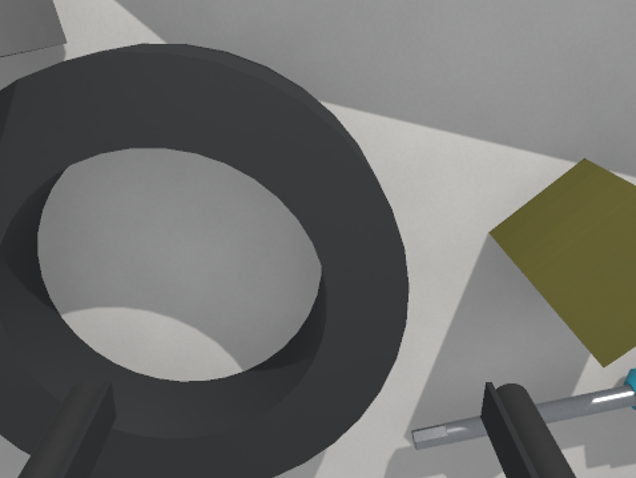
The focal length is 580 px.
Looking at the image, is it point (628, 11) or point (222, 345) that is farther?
point (222, 345)

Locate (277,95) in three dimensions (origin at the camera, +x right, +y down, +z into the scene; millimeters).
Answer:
(-8, -29, 117)

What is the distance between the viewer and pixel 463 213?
154 mm

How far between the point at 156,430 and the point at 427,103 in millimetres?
108

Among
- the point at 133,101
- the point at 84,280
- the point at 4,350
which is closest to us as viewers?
the point at 133,101

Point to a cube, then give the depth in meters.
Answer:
[587,256], 0.127 meters

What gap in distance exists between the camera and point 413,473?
0.19 m

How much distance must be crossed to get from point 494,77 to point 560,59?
0.053 feet

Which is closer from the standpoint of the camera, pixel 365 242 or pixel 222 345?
pixel 365 242

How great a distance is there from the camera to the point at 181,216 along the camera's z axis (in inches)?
5.94

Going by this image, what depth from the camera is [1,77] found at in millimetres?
135

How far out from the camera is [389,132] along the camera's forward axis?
145 mm

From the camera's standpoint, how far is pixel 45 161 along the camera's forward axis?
11.9 cm

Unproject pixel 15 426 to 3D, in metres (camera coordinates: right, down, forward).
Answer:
(-0.076, 0.047, 0.145)

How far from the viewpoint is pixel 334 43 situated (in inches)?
5.36

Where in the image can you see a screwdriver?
(550, 412)

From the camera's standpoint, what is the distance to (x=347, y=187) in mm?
125

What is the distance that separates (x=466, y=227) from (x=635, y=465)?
0.11m

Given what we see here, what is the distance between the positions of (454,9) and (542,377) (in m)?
0.11
